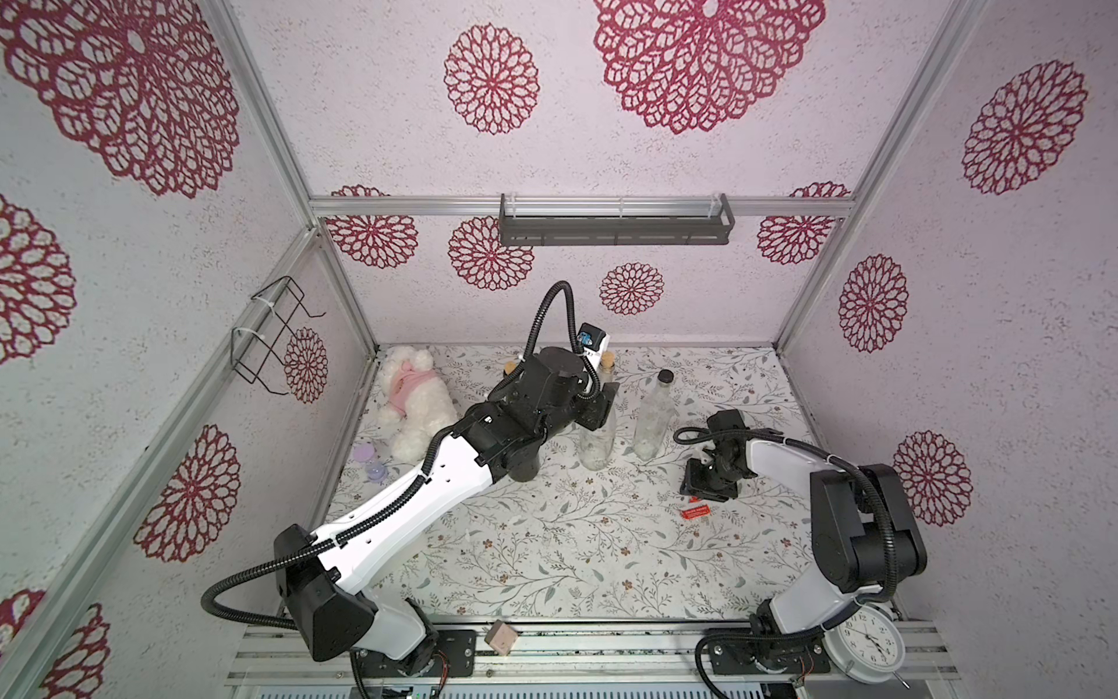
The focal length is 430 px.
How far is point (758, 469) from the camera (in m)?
0.672
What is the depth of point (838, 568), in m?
0.483
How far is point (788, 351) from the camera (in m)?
1.265
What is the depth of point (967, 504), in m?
0.724
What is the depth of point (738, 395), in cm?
112.9
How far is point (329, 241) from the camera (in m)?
1.006
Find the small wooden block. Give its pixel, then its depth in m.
(502, 637), 0.754 m
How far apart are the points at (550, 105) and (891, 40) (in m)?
0.593
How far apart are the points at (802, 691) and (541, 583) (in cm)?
47.1
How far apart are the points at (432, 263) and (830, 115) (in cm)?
89.6
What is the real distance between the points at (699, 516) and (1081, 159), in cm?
77.2
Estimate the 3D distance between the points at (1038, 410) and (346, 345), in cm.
138.0
